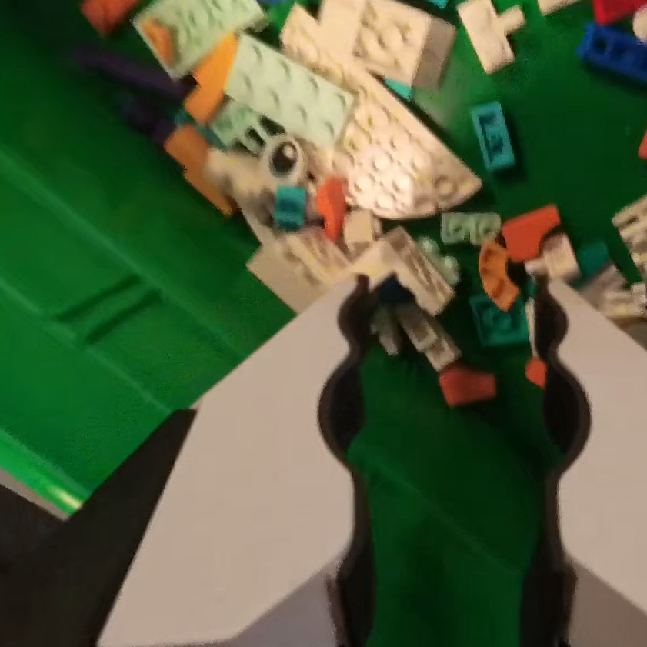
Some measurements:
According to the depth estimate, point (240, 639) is 6.5cm from the camera.
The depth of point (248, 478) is 8.5cm.
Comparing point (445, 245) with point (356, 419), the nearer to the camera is point (356, 419).
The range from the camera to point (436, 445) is 17.9cm.
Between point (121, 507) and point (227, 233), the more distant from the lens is point (227, 233).
